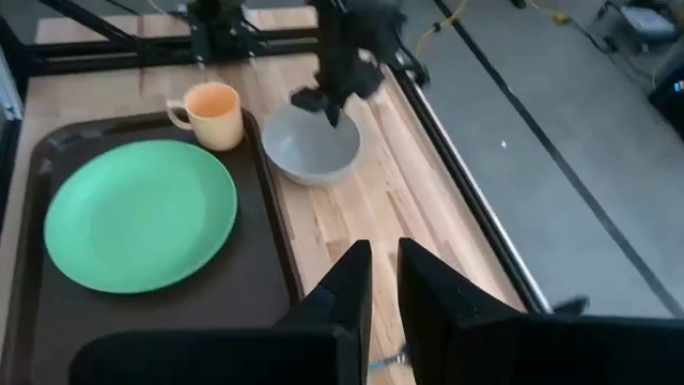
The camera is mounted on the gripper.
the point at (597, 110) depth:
2.29 metres.
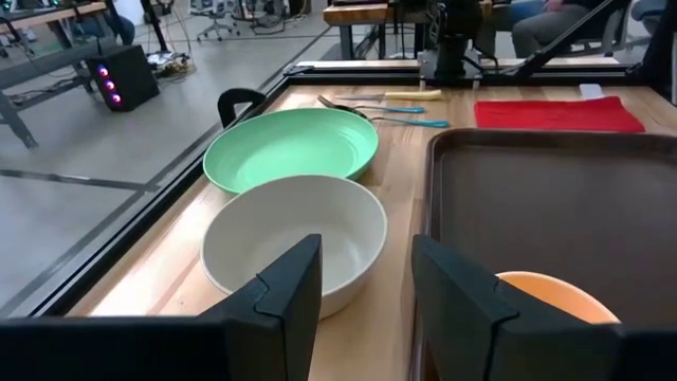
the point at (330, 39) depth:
4.39 metres.
